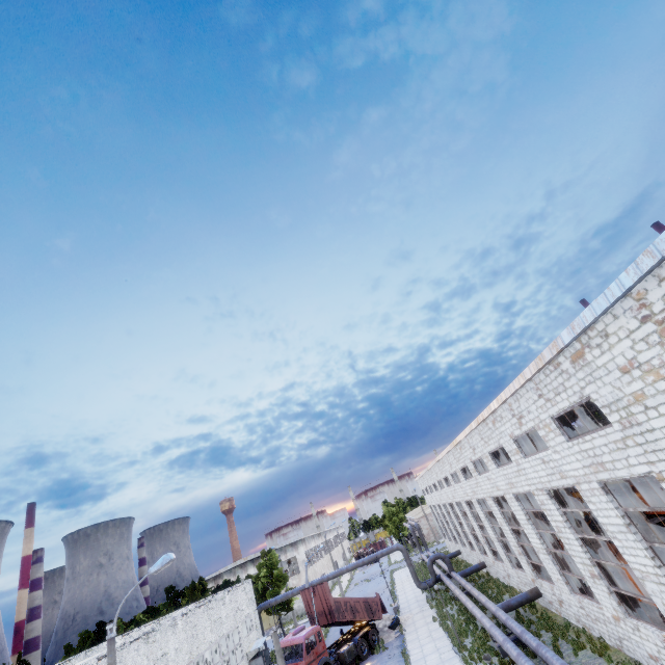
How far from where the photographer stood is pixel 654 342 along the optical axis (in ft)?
26.6

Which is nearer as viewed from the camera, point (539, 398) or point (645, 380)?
point (645, 380)

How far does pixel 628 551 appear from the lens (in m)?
11.9

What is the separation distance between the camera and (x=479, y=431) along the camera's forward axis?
21.2 m

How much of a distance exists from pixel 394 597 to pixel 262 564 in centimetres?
1625

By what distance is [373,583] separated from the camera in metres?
53.6

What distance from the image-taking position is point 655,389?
855 cm

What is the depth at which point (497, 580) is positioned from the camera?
1177 inches

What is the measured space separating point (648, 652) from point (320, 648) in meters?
19.7

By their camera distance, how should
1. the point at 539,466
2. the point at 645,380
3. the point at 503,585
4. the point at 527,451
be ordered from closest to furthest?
the point at 645,380
the point at 539,466
the point at 527,451
the point at 503,585

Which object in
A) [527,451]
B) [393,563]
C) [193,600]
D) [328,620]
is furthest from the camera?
[393,563]

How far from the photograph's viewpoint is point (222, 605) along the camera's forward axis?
28.8 metres

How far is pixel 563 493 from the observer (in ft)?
53.9

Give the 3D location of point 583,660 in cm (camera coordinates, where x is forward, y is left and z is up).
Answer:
(1542, -1164, -1521)

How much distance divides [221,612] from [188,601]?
18.8m

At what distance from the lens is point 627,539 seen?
1175 cm

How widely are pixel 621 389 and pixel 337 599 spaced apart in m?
27.4

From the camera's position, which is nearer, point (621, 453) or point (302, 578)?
point (621, 453)

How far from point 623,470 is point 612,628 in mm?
10327

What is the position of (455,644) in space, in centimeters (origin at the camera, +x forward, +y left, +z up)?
(2173, -805, -2041)

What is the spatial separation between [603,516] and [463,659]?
45.9 feet

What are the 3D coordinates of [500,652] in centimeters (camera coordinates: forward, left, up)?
(1838, -927, -1766)

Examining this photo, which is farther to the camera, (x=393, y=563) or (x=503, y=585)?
(x=393, y=563)
